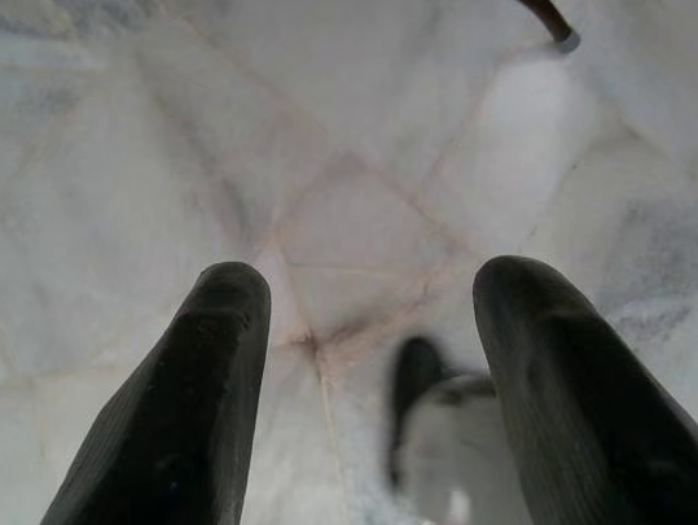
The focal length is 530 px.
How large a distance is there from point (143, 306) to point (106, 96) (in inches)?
10.84

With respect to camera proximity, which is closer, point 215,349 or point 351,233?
point 215,349

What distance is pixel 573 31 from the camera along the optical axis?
659 millimetres

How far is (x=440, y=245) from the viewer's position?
2.157 feet

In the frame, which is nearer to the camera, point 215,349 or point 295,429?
point 215,349

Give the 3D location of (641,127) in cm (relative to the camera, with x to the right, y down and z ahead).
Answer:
(37.3, -17.2, 67.4)

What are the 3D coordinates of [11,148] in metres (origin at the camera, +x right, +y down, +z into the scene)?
(-0.435, -0.147, 0.665)

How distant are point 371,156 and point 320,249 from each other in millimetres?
134

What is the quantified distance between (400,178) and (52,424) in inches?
21.04

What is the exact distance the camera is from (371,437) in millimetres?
639

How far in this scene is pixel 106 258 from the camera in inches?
25.70

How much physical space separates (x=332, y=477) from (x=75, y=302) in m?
0.385

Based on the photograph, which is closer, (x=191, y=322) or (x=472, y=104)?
(x=191, y=322)

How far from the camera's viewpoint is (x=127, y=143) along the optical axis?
25.94 inches

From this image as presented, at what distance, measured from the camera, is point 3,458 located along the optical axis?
64.9cm

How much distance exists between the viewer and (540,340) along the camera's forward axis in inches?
2.97

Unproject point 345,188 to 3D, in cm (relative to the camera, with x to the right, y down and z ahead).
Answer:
(-0.5, -9.2, 66.1)

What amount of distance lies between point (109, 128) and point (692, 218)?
748 millimetres

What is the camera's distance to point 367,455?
2.093 ft

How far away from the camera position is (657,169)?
67.1 cm

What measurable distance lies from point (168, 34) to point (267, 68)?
136 mm
